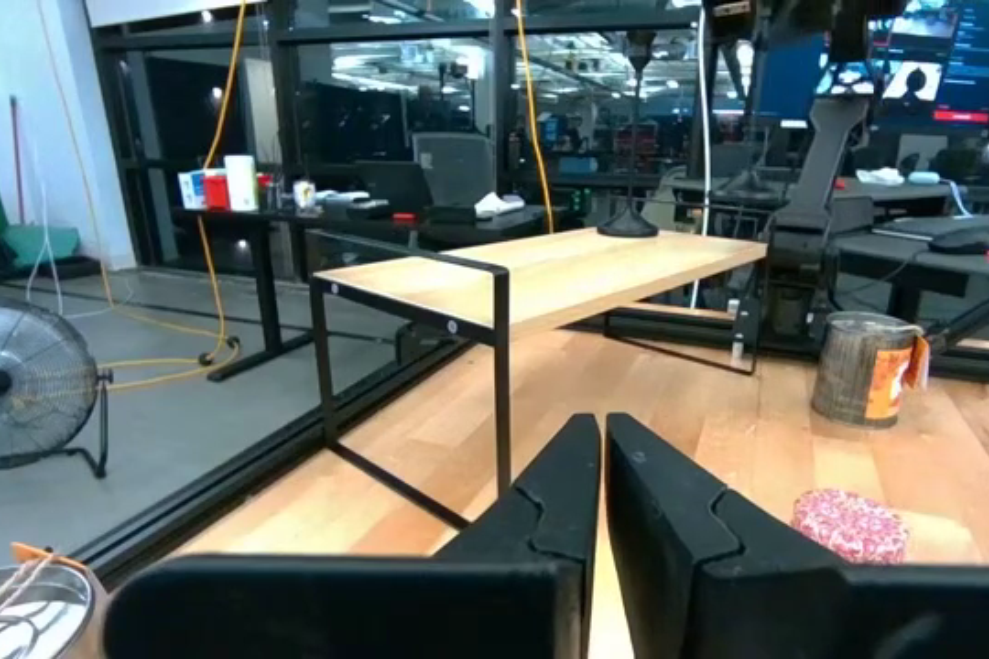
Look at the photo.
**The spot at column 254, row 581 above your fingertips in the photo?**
no

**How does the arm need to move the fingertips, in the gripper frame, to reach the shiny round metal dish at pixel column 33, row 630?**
left by 26.0 cm, down by 17.9 cm, forward by 12.4 cm

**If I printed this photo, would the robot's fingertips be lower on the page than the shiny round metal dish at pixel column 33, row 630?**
no

